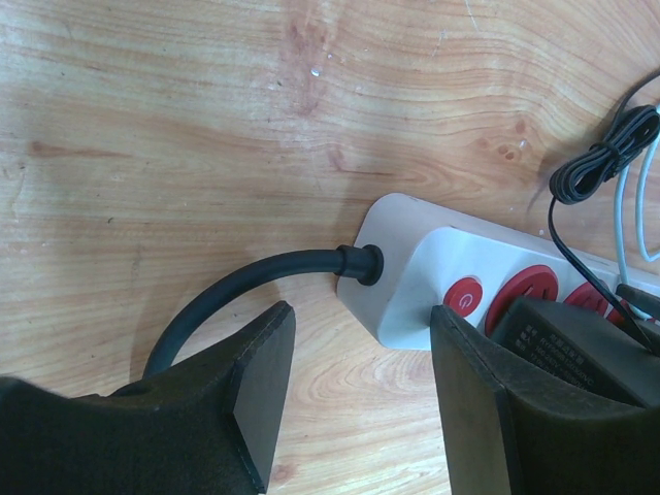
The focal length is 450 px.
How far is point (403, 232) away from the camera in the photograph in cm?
13.7

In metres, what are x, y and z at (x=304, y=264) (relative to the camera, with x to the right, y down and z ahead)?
(-0.008, 0.005, 0.139)

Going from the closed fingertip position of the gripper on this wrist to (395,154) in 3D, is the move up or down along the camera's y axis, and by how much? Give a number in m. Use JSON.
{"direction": "up", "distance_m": 0.051}

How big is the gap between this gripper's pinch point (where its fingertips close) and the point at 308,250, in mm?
26

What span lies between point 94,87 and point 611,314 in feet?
0.664

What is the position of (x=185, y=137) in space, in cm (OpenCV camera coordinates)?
(-3.7, -2.8, 11.9)

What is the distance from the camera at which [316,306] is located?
0.534 ft

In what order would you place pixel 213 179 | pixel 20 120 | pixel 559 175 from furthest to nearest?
1. pixel 559 175
2. pixel 213 179
3. pixel 20 120

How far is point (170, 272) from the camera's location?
0.438ft

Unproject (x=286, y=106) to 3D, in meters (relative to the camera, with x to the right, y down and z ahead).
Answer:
(-0.012, -0.039, 0.126)

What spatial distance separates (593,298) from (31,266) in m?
0.201

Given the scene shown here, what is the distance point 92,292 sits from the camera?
12.7 cm

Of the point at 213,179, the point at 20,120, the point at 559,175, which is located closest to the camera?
the point at 20,120

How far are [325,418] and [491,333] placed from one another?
0.081 metres

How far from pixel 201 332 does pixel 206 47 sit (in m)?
0.085

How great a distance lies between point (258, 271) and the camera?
5.38 inches

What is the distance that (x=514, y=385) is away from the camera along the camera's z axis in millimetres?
76

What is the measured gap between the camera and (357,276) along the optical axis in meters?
0.144

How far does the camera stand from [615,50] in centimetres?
16.9

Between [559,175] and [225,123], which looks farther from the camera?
[559,175]

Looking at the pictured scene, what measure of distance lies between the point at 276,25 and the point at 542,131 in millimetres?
114

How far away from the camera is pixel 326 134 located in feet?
0.441

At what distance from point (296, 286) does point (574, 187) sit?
0.388 feet

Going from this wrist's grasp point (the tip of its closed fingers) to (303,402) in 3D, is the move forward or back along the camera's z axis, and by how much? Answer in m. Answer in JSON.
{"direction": "forward", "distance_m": 0.034}

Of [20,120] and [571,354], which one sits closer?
[20,120]

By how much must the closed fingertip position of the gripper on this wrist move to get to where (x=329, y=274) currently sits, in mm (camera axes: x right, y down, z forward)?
(-11, -10, 11)

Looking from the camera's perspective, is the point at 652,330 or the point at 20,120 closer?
the point at 20,120
